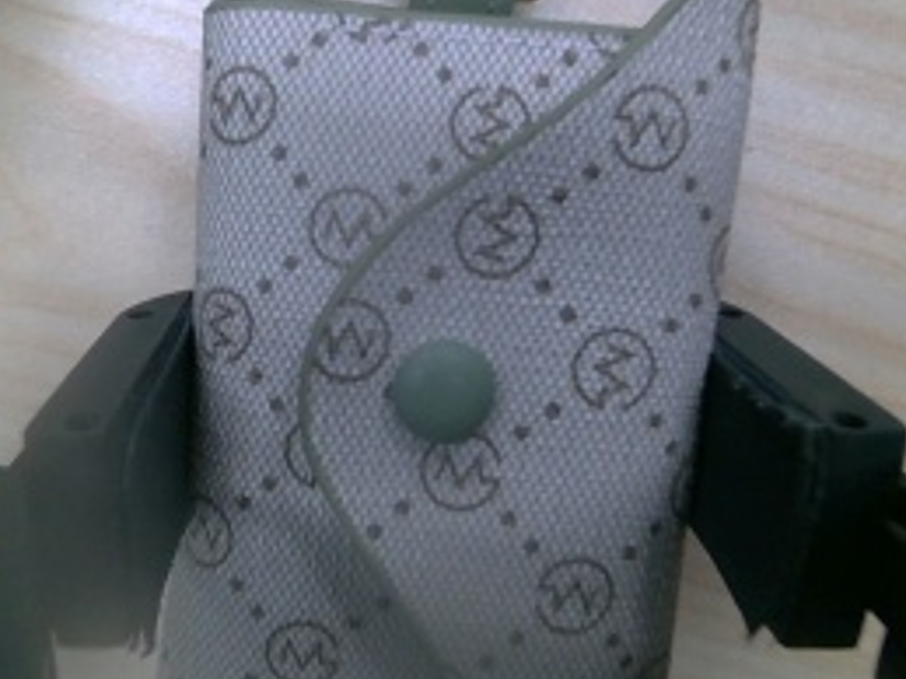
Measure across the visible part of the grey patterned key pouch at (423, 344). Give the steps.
Real span ≈ 4.8 cm
Edge pixels: (198, 328), (704, 366)
Span in pixels = sqrt((704 - 198)^2 + (366 - 328)^2) = 507 px
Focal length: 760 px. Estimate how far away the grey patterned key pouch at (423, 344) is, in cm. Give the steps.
Distance = focal length * real span / span in pixels = 760 * 4.8 / 507 = 7.2 cm
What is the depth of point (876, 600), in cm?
6.5
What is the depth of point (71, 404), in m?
0.068
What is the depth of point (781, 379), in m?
0.069
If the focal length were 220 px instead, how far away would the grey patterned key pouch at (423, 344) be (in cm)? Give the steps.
Distance = focal length * real span / span in pixels = 220 * 4.8 / 507 = 2.1 cm
